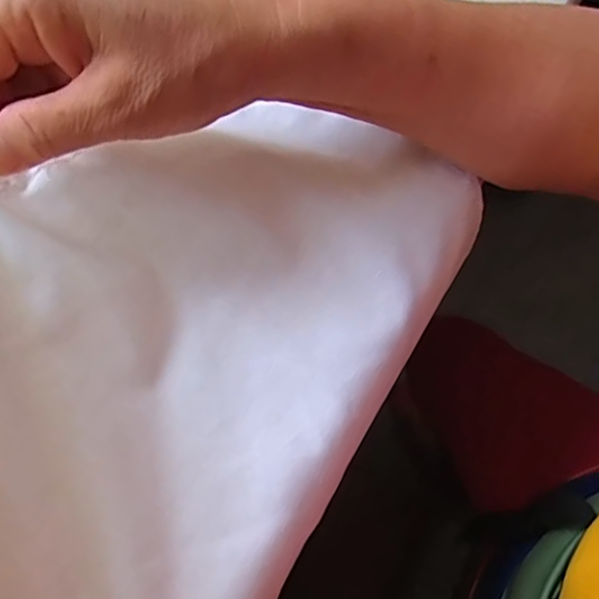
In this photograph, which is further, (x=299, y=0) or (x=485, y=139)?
(x=485, y=139)

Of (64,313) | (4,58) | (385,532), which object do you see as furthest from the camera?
(385,532)

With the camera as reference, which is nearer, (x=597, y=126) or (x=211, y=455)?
(x=211, y=455)

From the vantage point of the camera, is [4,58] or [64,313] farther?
[64,313]

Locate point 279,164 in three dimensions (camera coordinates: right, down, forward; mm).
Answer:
(-10, -64, 276)

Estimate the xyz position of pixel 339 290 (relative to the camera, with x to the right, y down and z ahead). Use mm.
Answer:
(19, -3, 270)

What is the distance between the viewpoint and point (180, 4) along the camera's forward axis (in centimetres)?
20.2

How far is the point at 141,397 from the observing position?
238 mm

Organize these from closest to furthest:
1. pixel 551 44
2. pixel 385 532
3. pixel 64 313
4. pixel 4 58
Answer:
1. pixel 4 58
2. pixel 64 313
3. pixel 551 44
4. pixel 385 532

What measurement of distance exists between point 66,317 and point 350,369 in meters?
0.13

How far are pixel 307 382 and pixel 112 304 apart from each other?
0.10 meters

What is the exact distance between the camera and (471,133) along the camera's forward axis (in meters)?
0.27

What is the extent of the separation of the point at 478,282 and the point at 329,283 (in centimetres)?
108.9

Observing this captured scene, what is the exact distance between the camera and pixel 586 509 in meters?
0.38

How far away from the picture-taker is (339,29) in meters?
0.22

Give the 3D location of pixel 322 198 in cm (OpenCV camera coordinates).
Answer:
(1.1, -4.7, 27.4)

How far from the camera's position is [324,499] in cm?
24.5

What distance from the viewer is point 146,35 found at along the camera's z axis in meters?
0.20

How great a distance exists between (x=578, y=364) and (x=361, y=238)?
1225 mm

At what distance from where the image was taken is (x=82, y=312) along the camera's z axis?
232mm

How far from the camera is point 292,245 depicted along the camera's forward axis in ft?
0.89

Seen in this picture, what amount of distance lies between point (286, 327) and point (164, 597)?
131mm

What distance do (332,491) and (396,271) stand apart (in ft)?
0.37
